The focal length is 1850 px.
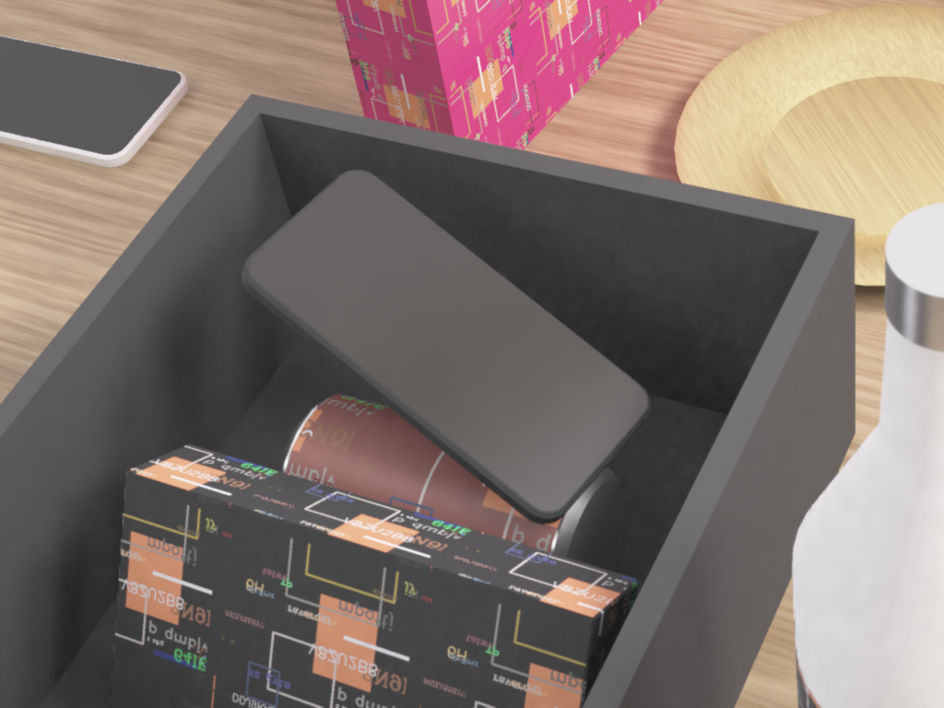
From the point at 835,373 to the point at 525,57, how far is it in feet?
0.844

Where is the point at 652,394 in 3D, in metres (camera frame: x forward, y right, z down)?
(0.783, 0.076, 0.017)

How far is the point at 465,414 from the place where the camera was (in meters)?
0.665

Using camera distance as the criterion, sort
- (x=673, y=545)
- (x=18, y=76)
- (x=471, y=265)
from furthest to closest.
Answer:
1. (x=18, y=76)
2. (x=471, y=265)
3. (x=673, y=545)

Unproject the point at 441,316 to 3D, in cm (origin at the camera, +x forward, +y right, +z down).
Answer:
(68.4, -1.1, -1.4)

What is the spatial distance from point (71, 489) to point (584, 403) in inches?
7.82

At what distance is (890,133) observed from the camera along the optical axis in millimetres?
870

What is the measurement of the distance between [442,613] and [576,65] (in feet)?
1.271

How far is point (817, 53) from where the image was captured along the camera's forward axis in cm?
90.7

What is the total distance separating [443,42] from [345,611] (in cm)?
29.4

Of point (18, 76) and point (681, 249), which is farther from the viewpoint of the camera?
point (18, 76)

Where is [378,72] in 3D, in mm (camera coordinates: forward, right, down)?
(854, -43, -130)

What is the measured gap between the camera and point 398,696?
0.629 meters

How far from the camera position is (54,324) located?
0.874 metres

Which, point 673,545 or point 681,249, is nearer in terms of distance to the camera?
point 673,545

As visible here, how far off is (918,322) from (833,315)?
0.276 m

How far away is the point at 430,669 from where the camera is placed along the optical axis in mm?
621

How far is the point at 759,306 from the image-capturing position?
28.06 inches

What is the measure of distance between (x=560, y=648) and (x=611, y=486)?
10.7cm

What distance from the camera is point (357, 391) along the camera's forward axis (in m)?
0.811

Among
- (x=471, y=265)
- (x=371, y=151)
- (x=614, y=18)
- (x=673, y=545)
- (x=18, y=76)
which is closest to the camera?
(x=673, y=545)

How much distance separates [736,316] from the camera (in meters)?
0.723
